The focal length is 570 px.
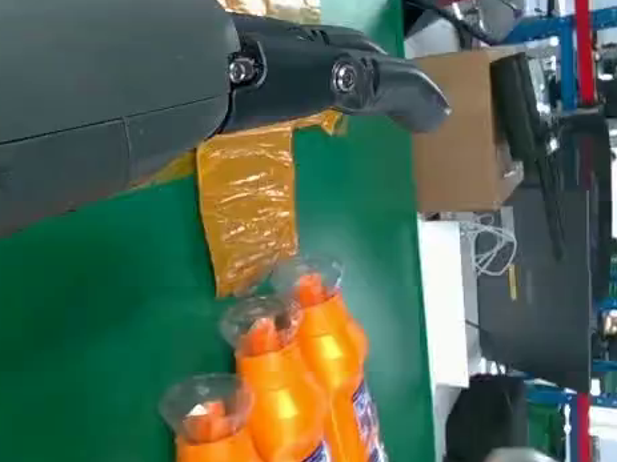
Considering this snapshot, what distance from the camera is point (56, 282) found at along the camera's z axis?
0.315m

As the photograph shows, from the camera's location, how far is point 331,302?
0.475 metres

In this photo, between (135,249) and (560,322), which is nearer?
(135,249)

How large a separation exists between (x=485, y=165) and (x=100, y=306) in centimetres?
55.4

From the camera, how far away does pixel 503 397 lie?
97.0 centimetres

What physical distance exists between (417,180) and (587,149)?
2.420 feet

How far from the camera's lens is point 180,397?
35.8 cm

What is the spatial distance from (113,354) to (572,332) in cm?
84.2

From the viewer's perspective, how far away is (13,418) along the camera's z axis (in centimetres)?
28.9

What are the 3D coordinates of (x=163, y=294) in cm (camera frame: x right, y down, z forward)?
(-9.9, 4.4, 38.6)

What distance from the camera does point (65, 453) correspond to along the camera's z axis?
314mm

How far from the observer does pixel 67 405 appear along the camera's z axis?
317mm

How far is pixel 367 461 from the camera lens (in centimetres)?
49.3

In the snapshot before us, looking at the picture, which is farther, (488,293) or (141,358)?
(488,293)

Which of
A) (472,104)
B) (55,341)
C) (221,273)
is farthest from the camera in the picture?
(472,104)

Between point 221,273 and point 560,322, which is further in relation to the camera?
point 560,322

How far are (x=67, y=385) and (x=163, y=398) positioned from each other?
0.224ft

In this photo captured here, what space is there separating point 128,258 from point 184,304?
2.37 inches

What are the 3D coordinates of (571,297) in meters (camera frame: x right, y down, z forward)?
(0.437, 0.111, 0.953)

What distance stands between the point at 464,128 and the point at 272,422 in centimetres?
49.0

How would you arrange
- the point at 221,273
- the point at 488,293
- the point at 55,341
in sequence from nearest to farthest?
the point at 55,341
the point at 221,273
the point at 488,293

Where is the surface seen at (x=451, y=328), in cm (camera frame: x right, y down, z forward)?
(21.5, 14.8, 86.5)

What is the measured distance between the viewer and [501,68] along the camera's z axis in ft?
2.339
